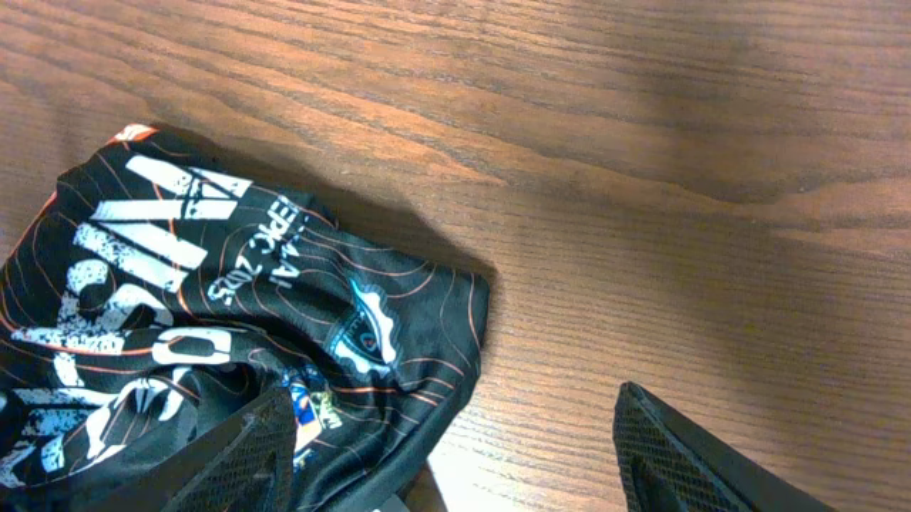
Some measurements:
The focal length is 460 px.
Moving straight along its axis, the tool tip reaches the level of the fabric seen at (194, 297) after 111 millimeters.
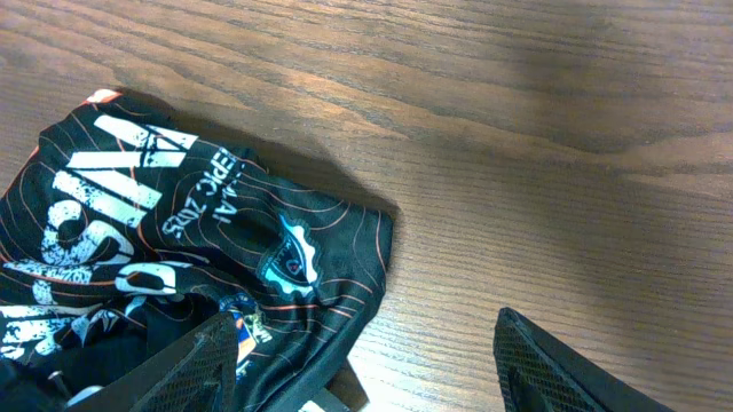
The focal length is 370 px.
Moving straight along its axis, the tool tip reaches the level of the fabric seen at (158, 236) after 108 millimeters.
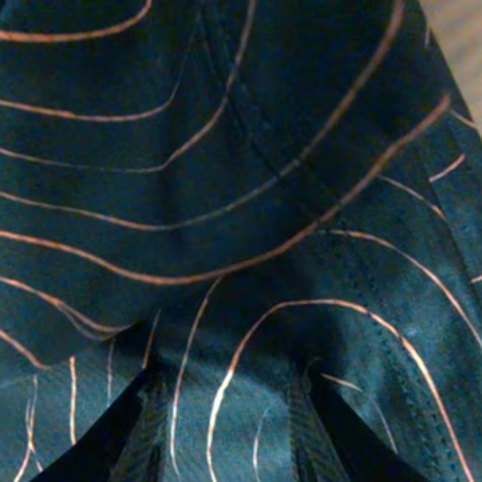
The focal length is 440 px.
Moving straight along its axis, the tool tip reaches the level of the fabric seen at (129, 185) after 9 millimeters.
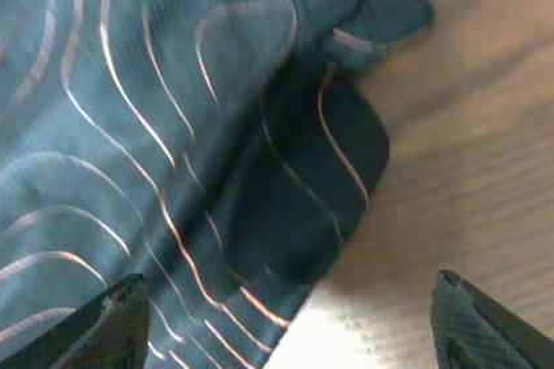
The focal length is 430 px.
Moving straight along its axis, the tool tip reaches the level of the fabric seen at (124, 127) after 71 millimeters.
